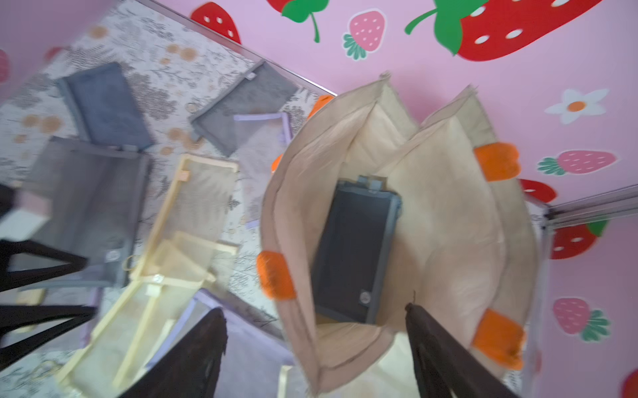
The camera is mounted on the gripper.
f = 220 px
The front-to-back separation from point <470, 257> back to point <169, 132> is two hundred thirteen millimetres.
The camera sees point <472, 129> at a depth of two hundred forty-seven millimetres.
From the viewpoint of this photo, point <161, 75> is five hundred two millimetres away.
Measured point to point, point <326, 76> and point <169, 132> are three hundred sixty-three millimetres apart.
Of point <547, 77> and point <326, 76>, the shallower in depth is point <547, 77>.
